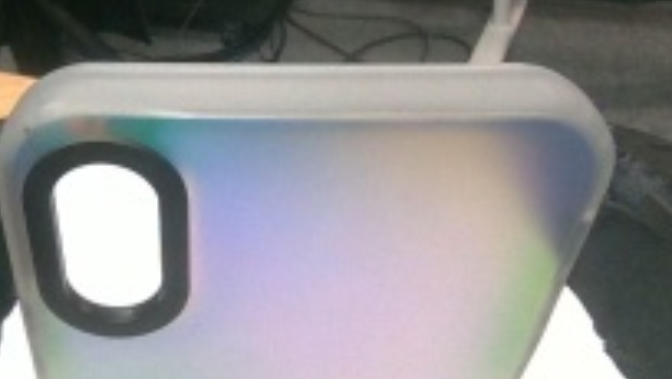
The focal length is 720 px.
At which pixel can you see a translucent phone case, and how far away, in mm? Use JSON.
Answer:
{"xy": [298, 288], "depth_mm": 80}

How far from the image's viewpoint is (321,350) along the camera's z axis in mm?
87

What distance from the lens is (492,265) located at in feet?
0.270

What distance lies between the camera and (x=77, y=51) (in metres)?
1.559

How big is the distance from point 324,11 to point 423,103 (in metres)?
1.907

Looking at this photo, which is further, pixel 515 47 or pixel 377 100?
pixel 515 47

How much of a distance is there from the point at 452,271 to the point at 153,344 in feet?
0.114

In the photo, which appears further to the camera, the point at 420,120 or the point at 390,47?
the point at 390,47

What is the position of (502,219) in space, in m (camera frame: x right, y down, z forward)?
(0.017, 0.003, 0.079)

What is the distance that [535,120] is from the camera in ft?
0.236

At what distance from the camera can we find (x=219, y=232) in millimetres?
74

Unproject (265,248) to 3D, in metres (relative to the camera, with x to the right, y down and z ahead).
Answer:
(-0.008, 0.006, 0.076)

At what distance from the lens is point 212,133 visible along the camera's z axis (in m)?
0.067

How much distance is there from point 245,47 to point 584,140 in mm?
1777

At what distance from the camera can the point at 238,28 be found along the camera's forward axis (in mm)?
1726

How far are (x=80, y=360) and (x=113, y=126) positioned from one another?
32mm

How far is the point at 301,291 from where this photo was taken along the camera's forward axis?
0.081 m
